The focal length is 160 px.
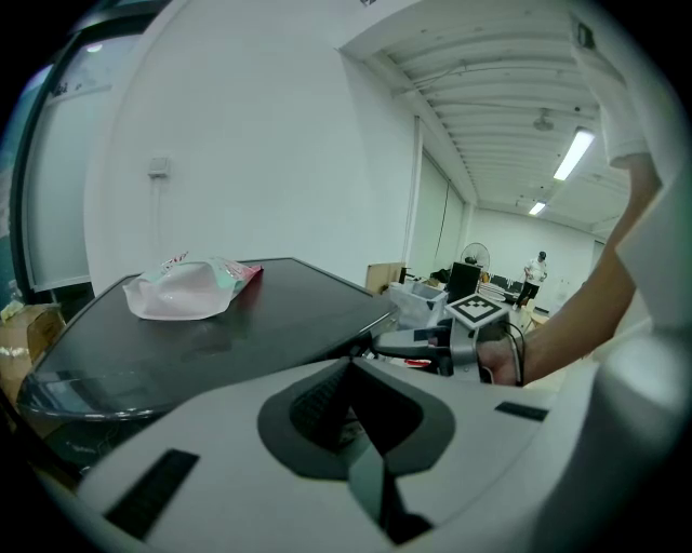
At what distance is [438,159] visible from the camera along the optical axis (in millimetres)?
1939

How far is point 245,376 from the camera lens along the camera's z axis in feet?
0.418

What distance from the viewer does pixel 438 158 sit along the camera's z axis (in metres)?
1.920

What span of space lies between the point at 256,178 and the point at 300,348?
82.8 centimetres

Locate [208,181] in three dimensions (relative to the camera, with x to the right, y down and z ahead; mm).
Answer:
(-598, -419, 517)

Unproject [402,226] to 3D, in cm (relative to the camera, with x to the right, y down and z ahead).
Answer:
(57.6, -53.4, 157.2)

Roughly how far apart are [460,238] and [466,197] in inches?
41.11

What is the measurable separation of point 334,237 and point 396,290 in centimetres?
74.6

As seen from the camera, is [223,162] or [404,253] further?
[404,253]

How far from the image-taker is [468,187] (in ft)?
8.978

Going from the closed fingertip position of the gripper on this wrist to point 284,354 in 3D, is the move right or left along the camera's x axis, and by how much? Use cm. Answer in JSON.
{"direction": "left", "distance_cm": 7.0}

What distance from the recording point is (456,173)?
2281mm

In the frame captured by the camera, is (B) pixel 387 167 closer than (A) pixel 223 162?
No

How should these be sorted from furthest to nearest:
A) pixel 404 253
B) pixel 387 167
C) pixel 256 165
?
pixel 404 253 → pixel 387 167 → pixel 256 165

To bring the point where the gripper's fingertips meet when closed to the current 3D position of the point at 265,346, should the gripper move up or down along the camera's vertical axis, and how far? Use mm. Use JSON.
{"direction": "down", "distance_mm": 20}

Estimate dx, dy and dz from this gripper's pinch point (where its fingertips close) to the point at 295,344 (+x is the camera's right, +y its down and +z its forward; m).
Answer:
(-0.064, 0.019, 0.058)

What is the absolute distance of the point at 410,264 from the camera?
209.0 centimetres

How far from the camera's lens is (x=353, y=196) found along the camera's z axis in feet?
3.456

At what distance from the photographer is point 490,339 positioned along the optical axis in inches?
6.03

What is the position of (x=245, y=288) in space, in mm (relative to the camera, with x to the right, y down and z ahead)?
(-202, 21, 298)

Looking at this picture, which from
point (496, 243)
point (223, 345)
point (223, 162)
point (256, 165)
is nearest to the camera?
point (223, 345)

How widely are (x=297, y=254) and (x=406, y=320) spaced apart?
1.068m

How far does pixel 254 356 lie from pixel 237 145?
89.2cm

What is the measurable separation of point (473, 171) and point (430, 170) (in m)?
1.189

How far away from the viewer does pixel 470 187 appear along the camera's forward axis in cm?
272.4

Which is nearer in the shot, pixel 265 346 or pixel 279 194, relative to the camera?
pixel 265 346

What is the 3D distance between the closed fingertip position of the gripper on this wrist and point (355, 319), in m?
0.121
